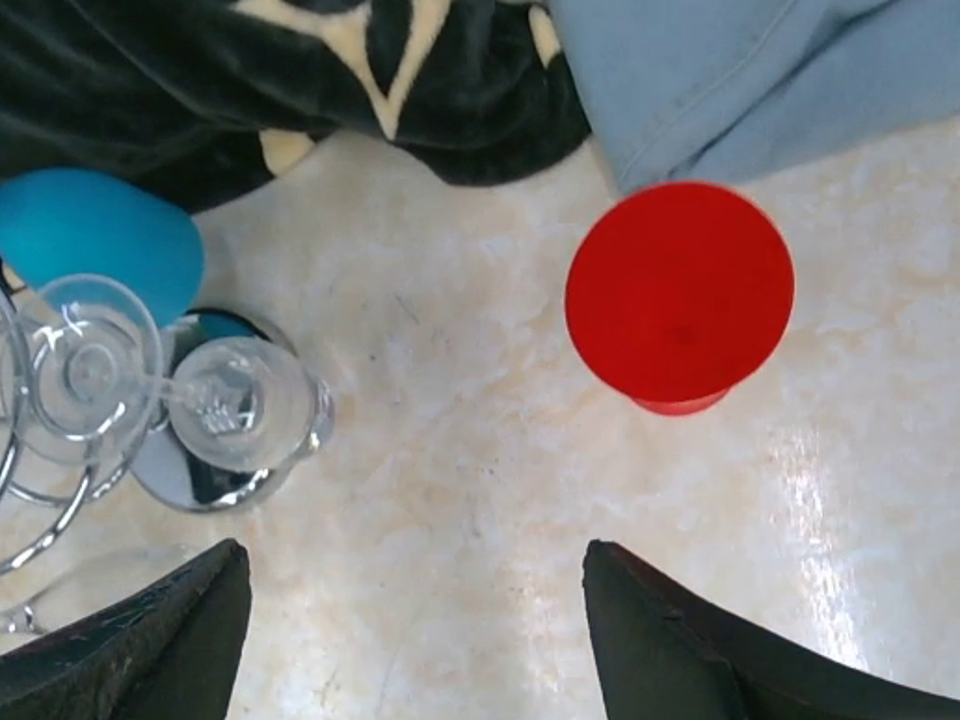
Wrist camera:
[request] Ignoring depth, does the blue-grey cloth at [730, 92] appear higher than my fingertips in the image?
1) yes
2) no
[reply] 1
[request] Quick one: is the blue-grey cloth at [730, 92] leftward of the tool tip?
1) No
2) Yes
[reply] 1
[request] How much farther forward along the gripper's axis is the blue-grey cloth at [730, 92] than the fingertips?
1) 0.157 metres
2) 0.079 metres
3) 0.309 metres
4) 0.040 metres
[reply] 3
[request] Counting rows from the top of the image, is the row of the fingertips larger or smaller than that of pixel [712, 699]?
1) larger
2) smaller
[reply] 2
